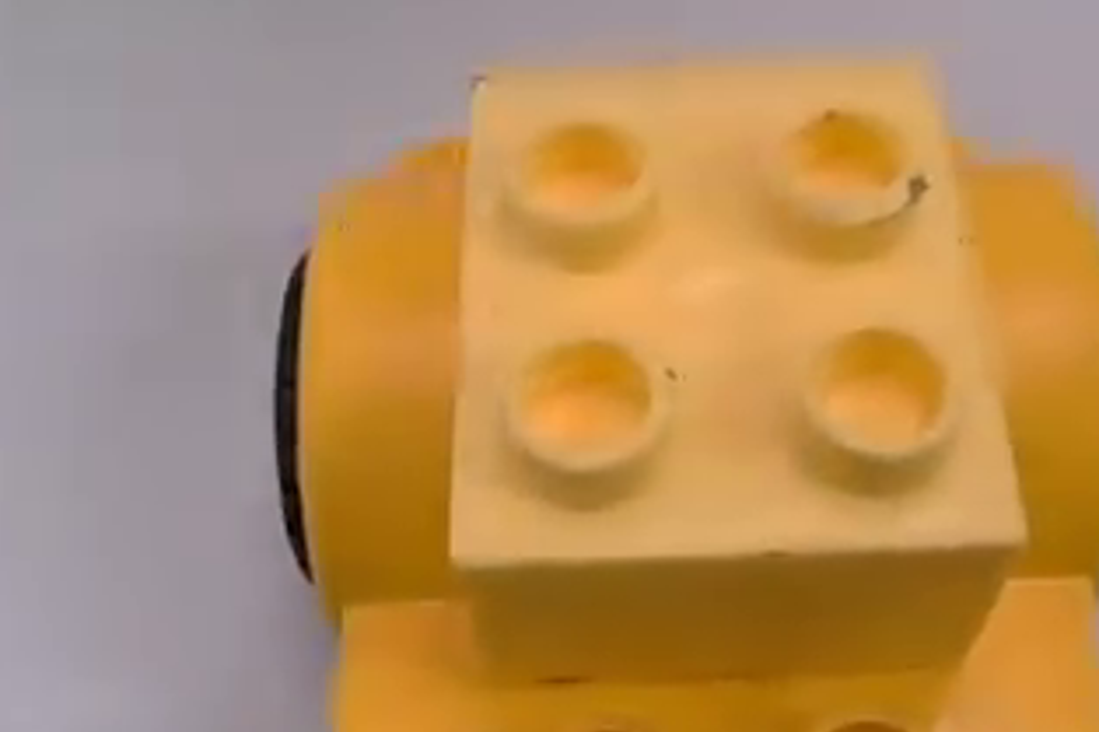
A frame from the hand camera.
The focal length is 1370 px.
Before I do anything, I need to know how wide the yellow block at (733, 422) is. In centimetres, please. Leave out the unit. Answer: 3.2
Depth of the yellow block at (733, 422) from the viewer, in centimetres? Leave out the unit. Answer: 7.9
